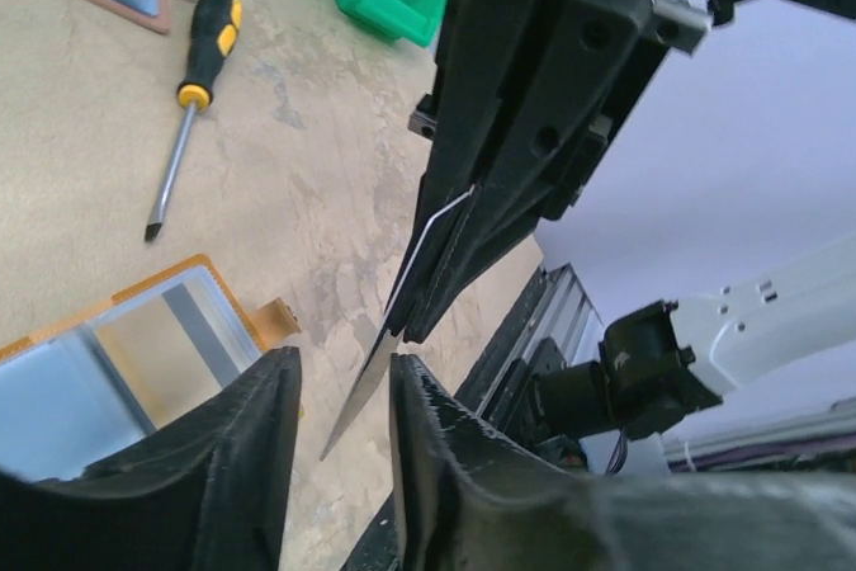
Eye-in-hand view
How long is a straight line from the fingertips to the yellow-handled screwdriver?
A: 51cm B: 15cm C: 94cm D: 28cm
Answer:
D: 28cm
